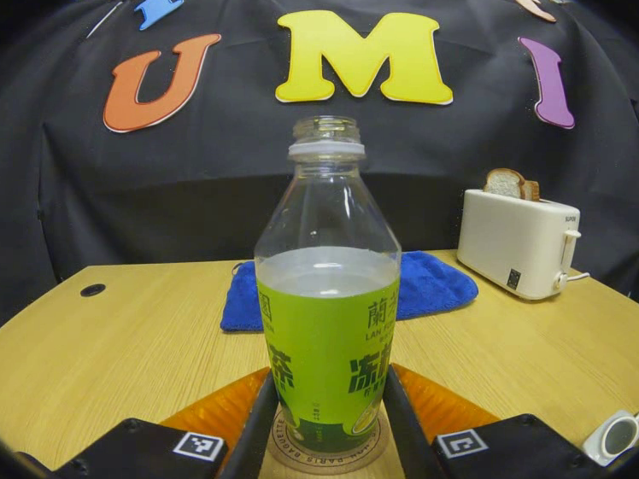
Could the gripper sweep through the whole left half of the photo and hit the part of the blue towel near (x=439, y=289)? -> no
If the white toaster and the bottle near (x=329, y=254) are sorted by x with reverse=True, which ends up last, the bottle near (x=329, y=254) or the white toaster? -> the bottle
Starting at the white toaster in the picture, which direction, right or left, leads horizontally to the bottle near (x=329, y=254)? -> left
